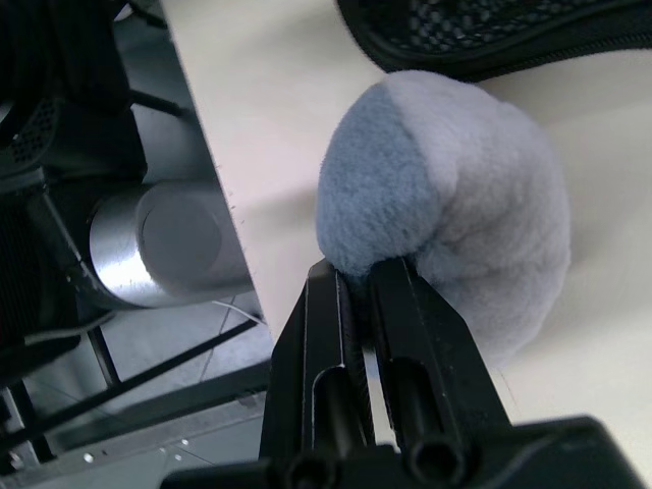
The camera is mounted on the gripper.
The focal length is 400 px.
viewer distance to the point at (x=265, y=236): 6.4 inches
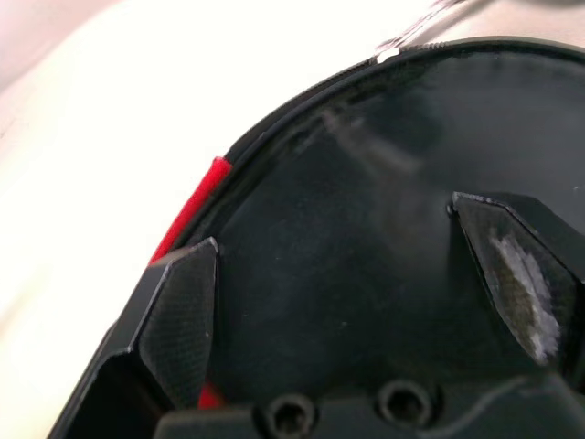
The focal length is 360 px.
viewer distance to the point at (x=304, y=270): 3.8 inches
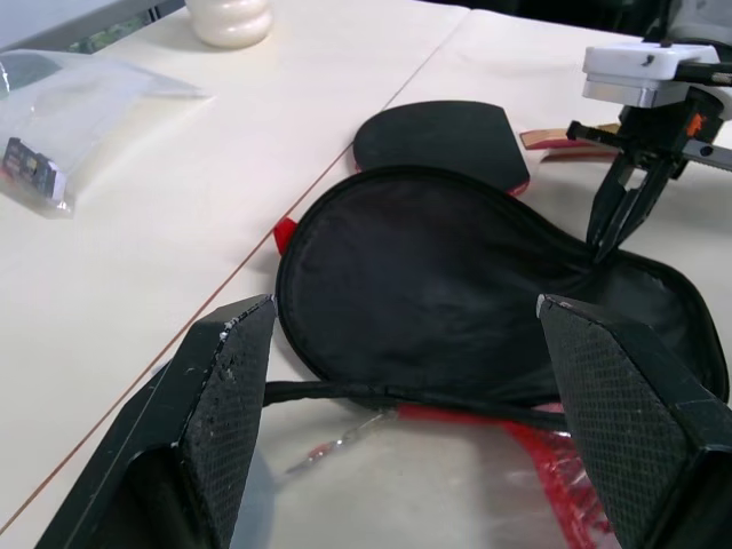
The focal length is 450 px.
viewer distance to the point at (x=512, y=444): 9.5 inches
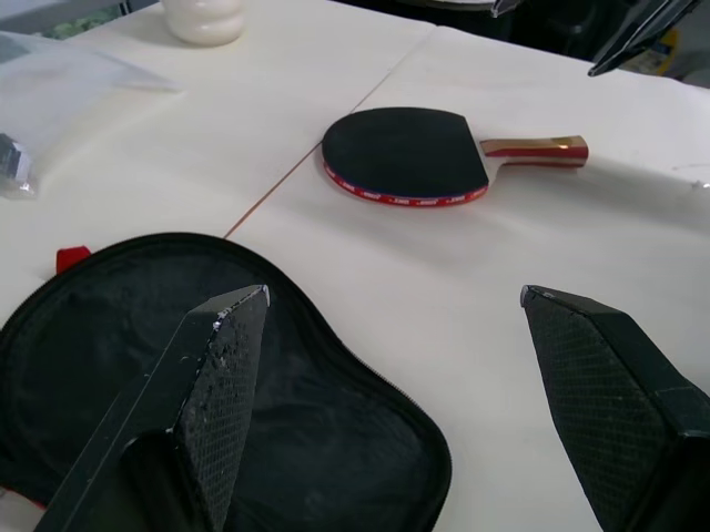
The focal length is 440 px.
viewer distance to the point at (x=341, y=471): 8.7 inches
